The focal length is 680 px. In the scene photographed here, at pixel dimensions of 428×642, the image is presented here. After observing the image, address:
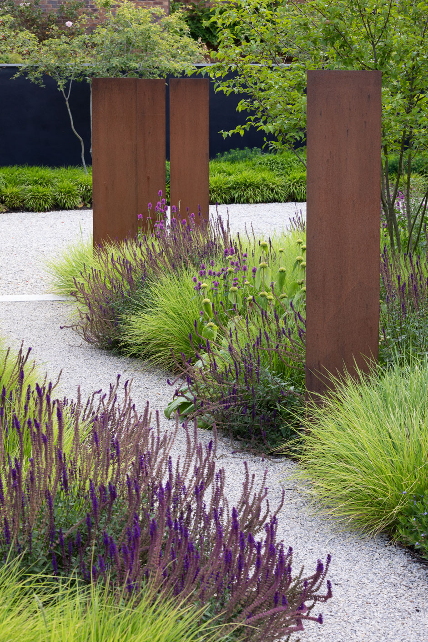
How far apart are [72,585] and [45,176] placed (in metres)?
12.7

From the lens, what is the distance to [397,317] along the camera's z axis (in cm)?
383

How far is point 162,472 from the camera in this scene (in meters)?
2.42

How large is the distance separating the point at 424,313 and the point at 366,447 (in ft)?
4.53

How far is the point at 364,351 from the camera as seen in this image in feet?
11.3

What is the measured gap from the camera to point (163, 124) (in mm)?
6875

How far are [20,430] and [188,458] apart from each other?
54 centimetres

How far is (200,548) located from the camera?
6.55ft

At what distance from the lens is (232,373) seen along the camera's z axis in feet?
12.0

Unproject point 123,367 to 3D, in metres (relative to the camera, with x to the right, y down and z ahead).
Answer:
(-0.66, 0.34, 4.96)

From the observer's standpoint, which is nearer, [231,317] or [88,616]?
[88,616]

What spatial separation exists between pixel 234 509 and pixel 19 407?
1.47 m

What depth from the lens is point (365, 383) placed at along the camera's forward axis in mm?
3174

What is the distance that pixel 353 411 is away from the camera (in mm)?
3059

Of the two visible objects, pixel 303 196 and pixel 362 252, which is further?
pixel 303 196

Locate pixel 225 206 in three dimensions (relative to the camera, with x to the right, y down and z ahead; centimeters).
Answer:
(23, -228, 1353)

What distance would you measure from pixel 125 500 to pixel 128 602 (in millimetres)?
492

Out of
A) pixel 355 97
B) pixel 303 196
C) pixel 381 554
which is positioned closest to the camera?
pixel 381 554

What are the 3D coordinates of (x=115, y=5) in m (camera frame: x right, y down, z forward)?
(-2.76, -8.88, 19.22)

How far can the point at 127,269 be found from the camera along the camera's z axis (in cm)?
546

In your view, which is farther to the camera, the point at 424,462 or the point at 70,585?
the point at 424,462

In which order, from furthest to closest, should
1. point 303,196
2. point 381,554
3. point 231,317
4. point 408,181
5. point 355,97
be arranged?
point 303,196
point 408,181
point 231,317
point 355,97
point 381,554

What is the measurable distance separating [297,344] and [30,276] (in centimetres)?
518
